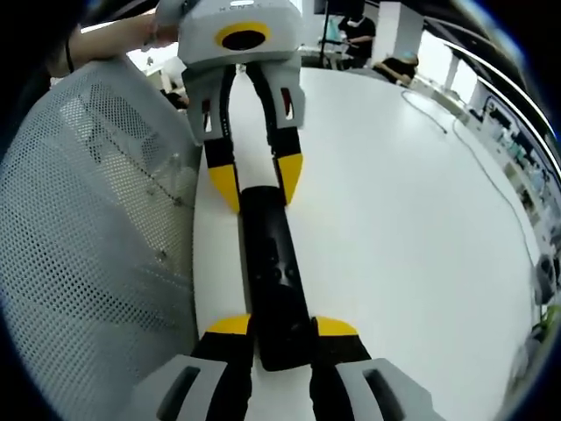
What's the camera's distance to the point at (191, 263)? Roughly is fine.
Maybe 16cm.

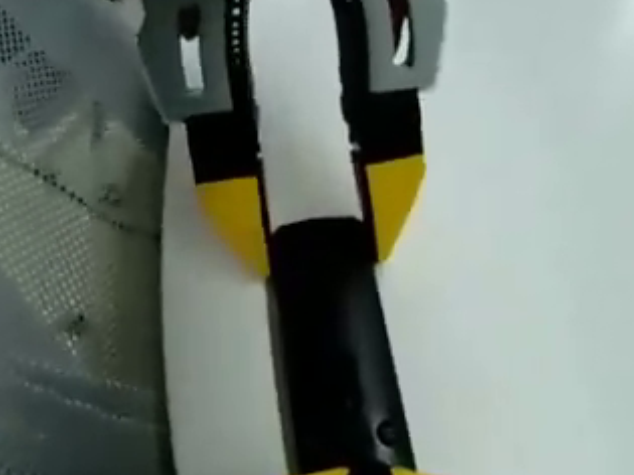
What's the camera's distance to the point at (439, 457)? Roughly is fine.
Maybe 13cm.

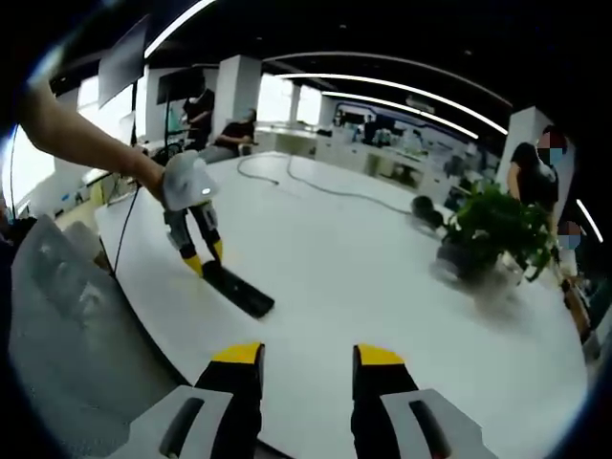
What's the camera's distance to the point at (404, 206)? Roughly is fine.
Maybe 76cm.

